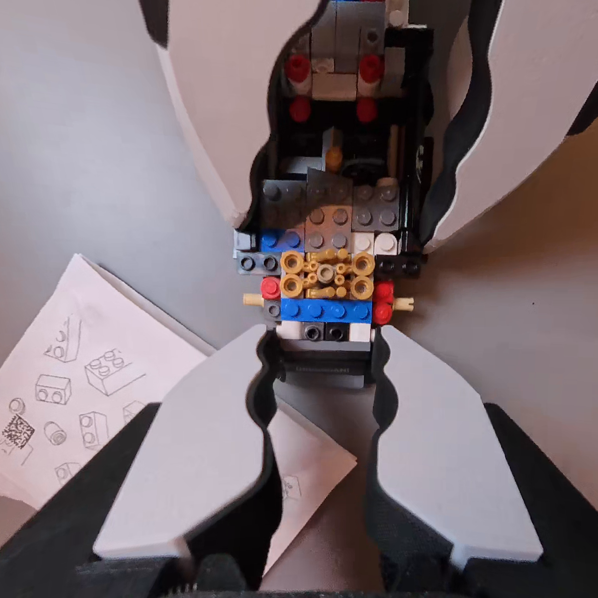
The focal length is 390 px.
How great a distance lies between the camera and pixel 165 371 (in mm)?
155

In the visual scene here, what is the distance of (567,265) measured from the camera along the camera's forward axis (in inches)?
6.32

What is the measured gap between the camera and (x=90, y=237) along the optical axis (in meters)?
0.17

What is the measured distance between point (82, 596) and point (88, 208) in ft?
0.49

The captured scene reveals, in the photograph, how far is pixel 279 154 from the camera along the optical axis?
153 mm

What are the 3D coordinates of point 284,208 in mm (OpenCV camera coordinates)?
(-4, -29, 140)

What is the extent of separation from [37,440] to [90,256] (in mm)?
79

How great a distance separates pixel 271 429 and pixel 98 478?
92 mm

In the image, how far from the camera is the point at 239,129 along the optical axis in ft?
0.33

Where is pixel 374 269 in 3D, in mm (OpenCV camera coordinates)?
(27, -9, 137)

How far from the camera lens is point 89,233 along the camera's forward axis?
168mm

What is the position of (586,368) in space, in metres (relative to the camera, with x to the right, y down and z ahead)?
(0.127, 0.031, 0.158)

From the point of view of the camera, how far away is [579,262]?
0.16 meters

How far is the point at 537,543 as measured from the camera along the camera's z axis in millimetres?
55

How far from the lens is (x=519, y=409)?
0.520ft
